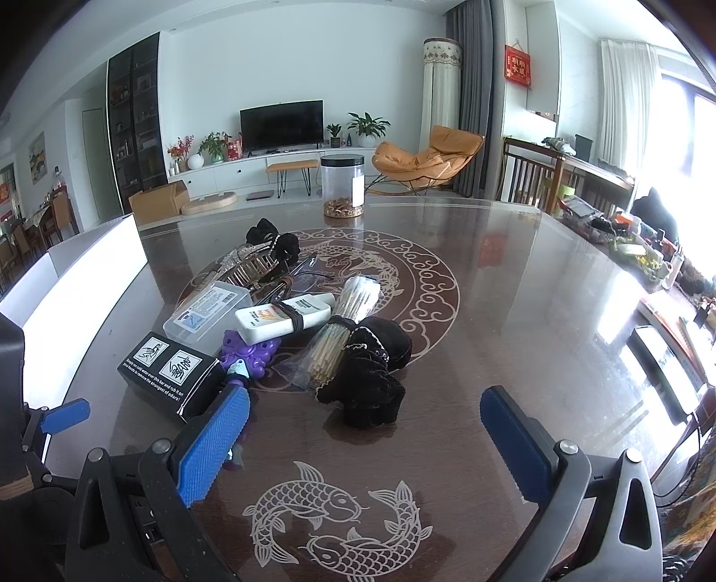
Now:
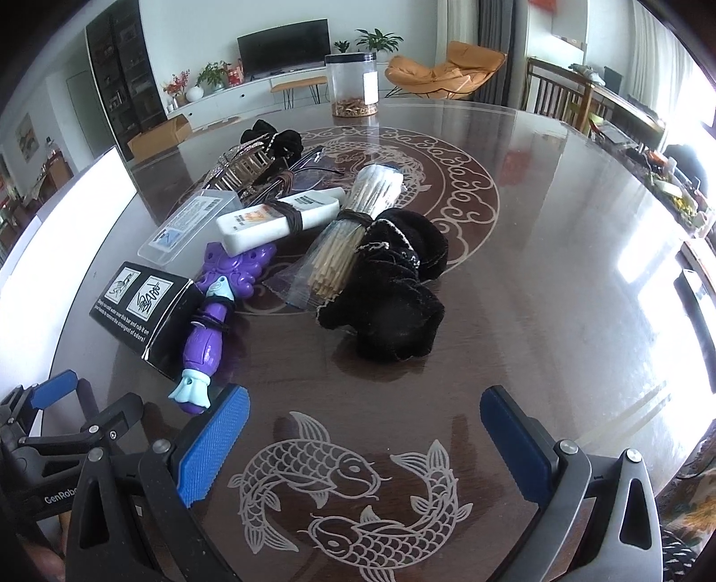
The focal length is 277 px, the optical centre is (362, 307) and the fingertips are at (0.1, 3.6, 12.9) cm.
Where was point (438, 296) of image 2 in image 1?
[402, 381]
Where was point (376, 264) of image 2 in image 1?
[357, 360]
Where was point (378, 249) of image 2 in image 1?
[359, 349]
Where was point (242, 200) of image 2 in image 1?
[250, 295]
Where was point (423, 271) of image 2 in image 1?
[391, 364]
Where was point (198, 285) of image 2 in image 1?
[222, 364]
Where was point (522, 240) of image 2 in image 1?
[477, 332]
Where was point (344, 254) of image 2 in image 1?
[334, 351]
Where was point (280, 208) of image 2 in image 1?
[286, 311]
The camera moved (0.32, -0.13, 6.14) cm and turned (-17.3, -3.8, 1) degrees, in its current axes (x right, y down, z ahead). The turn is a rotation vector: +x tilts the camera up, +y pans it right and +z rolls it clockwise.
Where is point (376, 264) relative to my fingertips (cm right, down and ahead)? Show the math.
In image 1: (357, 360)
Lens distortion: small
With the camera's turn undone = (357, 360) rotated by (17.3, 3.8, -1) degrees = (376, 275)
Shift in y = 275 - 264 = 11 px
Pixels from centre = 275 - 307 = -32 px
Depth = (focal length × move down - pixels from centre × move ahead) / shift = (277 × (-0.13) - (-32) × 6.14) / 11 = (-36.01 - (-196.48)) / 11 = 160.47 / 11 = 14.6 cm
Right of the camera = (x - centre x) × depth / focal length = (376 - 362) × 14.6 / 277 = 0.7 cm
Down from the camera = (y - centre y) × depth / focal length = (264 - 307) × 14.6 / 277 = -2.3 cm
From the fingertips = (right, down, depth) - fingertips = (0.7, -2.3, 14.6) - (0.1, 3.6, 12.9) = (0.6, -5.9, 1.7) cm
Would closing now pinch that exact spot? no
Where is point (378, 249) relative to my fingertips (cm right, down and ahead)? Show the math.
In image 1: (359, 349)
Lens distortion: small
With the camera's turn undone = (359, 349) rotated by (17.3, 3.8, -1) degrees = (378, 265)
Shift in y = 265 - 249 = 16 px
Pixels from centre = 265 - 307 = -42 px
Depth = (focal length × move down - pixels from centre × move ahead) / shift = (277 × (-0.13) - (-42) × 6.14) / 16 = (-36.01 - (-257.88)) / 16 = 221.87 / 16 = 13.9 cm
Right of the camera = (x - centre x) × depth / focal length = (378 - 362) × 13.9 / 277 = 0.8 cm
Down from the camera = (y - centre y) × depth / focal length = (249 - 307) × 13.9 / 277 = -2.9 cm
From the fingertips = (right, down, depth) - fingertips = (0.8, -2.9, 13.9) - (0.1, 3.6, 12.9) = (0.7, -6.5, 1.0) cm
Would closing now pinch that exact spot? no
